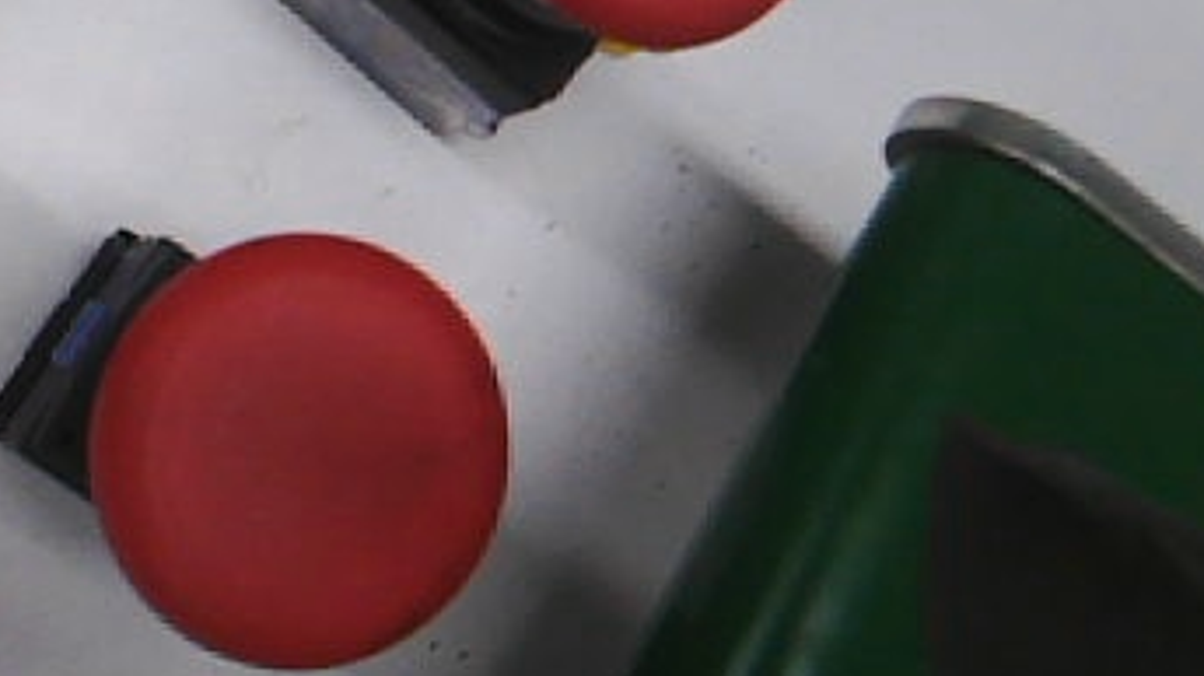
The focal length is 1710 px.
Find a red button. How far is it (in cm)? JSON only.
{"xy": [299, 415], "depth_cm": 15.3}
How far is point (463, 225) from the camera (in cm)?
23.9
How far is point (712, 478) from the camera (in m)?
0.245
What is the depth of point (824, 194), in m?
0.256
